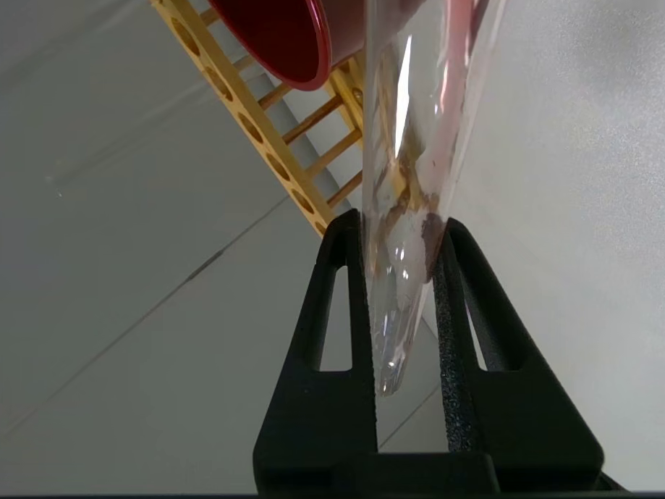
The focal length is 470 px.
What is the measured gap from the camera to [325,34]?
12.3 centimetres

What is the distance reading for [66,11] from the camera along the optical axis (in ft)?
1.303

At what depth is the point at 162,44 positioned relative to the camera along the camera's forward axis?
0.438 m

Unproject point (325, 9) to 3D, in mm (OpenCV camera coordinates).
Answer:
(-1, -61, 118)

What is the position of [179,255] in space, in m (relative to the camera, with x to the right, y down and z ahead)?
(-0.164, 0.006, 0.512)

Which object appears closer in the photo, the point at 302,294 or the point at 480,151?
the point at 480,151

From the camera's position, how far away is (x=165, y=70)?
446 millimetres

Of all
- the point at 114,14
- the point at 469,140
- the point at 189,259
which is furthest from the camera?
the point at 189,259

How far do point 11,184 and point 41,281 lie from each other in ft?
0.314

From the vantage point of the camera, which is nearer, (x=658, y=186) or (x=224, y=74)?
(x=658, y=186)

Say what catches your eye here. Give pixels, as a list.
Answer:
- slender clear glass tube (405, 168)

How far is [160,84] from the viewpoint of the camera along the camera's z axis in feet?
1.471

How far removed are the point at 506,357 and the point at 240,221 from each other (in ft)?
1.542

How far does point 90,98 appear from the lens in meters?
0.428

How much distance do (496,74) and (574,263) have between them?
0.127 meters

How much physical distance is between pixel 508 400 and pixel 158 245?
1.558 ft

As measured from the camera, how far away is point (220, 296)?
1.796 ft

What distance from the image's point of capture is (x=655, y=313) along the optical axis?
0.242m
